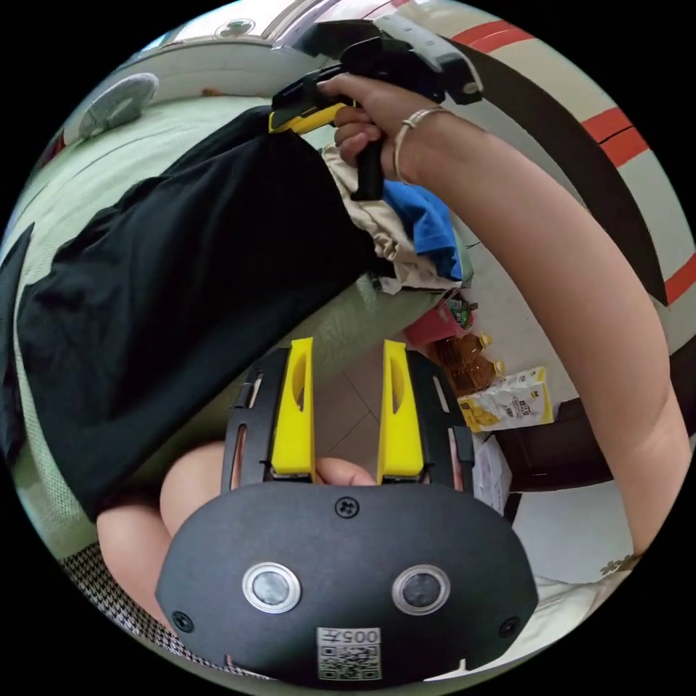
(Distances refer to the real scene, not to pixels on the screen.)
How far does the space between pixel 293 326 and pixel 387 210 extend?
0.779ft

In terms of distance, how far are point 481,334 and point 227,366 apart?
1195 mm

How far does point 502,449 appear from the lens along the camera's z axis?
1.52 meters

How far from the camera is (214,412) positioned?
19.3 centimetres

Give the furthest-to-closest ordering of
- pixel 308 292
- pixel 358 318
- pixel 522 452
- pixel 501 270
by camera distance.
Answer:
1. pixel 522 452
2. pixel 501 270
3. pixel 358 318
4. pixel 308 292

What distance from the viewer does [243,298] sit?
21.8 cm

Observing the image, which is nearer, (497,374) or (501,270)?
(501,270)

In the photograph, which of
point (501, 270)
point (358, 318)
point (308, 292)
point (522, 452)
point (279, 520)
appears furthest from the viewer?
point (522, 452)

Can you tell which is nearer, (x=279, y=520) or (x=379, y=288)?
(x=279, y=520)

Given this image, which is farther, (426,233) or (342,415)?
(342,415)

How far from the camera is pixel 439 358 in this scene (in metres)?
1.20

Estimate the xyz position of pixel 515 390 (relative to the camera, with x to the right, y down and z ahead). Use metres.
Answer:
(0.945, 0.209, 0.933)

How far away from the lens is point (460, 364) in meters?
1.15

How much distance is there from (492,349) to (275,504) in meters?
1.35

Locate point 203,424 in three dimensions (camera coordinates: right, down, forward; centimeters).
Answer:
(-16.5, 7.9, 18.5)

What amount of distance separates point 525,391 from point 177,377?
1.39 metres

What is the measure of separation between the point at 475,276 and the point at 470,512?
3.960 feet

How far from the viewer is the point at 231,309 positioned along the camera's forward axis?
0.690 feet

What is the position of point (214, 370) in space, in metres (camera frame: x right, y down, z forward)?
(-0.145, 0.018, 0.188)

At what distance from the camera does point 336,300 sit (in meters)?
0.32

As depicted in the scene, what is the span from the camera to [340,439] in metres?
0.84

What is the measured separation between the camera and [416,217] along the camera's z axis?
0.816 feet

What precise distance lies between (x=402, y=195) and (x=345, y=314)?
212mm
